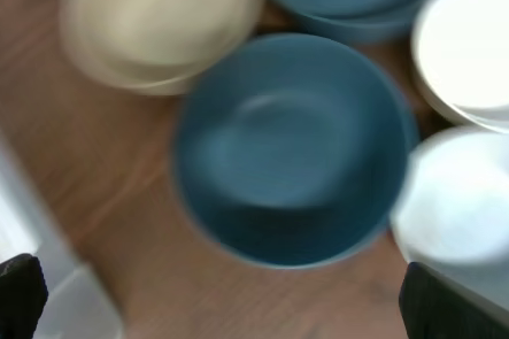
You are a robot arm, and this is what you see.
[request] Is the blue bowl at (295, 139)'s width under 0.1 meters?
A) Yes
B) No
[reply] B
